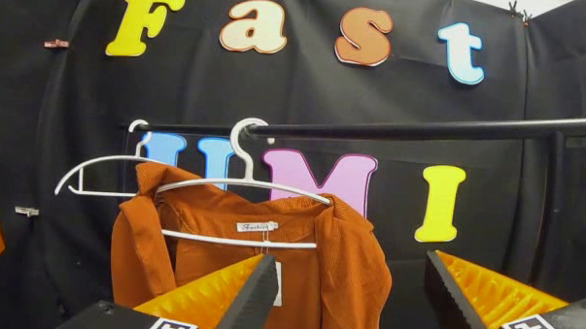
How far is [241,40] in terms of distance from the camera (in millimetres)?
969

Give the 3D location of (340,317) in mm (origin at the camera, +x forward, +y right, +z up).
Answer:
(403, 57, -259)

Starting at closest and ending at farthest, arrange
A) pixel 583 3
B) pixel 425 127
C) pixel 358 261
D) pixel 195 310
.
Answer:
pixel 195 310, pixel 425 127, pixel 358 261, pixel 583 3

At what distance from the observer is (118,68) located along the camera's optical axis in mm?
924

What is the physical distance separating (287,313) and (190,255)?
0.555 ft

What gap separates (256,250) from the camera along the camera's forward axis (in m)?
0.427

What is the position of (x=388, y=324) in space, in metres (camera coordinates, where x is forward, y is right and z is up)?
(0.894, 0.284, -0.635)

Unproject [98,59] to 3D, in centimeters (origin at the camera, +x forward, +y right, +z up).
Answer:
(90.5, -72.7, 37.8)

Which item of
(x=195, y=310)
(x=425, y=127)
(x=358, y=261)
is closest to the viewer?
(x=195, y=310)

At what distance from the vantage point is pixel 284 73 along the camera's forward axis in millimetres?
962

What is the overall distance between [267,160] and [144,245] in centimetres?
61.1

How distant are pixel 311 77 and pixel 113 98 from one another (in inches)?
27.47

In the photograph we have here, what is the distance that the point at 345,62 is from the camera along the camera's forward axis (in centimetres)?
97.2

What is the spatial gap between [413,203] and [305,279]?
59.9 centimetres

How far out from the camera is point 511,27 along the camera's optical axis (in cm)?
104.1

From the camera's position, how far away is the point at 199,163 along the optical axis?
925 millimetres

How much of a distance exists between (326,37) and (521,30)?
3.226 feet

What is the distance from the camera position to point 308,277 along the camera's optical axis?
43.0 cm

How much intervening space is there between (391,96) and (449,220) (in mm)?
512

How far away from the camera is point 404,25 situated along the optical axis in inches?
39.35

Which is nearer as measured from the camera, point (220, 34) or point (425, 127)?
point (425, 127)

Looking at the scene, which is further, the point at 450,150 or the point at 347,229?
the point at 450,150

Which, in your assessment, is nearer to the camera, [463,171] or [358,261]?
[358,261]
